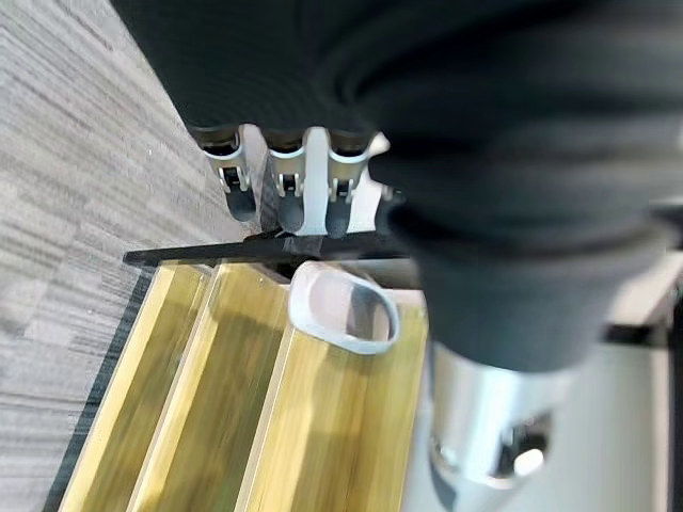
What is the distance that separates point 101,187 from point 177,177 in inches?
5.96

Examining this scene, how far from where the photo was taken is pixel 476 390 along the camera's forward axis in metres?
0.068

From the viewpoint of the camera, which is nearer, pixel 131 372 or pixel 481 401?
pixel 481 401

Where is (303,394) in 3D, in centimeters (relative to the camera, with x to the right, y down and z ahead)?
(-5.8, 14.6, 41.6)

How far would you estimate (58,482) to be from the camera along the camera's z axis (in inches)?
22.46

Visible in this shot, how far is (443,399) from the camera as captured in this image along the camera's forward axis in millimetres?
78

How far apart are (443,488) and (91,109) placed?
2.589 ft

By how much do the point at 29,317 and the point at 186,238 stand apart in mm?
305

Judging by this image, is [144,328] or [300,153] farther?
[144,328]

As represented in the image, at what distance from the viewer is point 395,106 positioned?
0.180 feet

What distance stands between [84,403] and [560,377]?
30.60 inches

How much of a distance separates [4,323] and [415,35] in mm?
723

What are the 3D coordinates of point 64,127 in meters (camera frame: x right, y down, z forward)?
(-0.487, -0.256, 0.564)

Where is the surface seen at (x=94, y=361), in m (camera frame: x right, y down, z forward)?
(-0.469, 0.154, 0.613)

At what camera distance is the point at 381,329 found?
1.552 feet

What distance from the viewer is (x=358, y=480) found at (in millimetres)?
501

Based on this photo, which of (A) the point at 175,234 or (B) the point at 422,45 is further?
(A) the point at 175,234

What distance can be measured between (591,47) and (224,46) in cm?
5.9

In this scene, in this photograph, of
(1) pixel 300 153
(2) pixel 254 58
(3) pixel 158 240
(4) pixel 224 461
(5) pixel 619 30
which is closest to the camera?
(5) pixel 619 30

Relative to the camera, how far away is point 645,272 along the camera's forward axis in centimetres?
5.5

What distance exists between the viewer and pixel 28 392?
1.759 ft

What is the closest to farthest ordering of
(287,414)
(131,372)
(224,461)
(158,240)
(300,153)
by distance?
1. (300,153)
2. (287,414)
3. (224,461)
4. (131,372)
5. (158,240)

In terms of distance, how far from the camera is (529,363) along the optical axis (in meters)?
0.062
